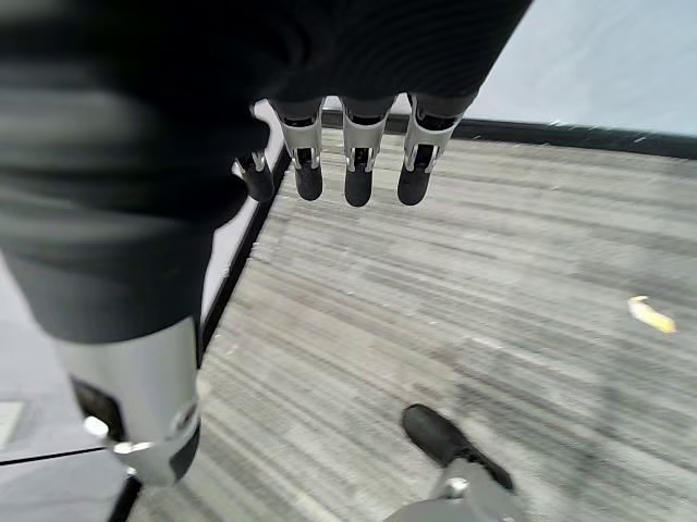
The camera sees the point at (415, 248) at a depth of 0.671m.
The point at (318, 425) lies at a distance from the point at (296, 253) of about 0.372m.
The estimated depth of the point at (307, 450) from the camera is 0.634m.
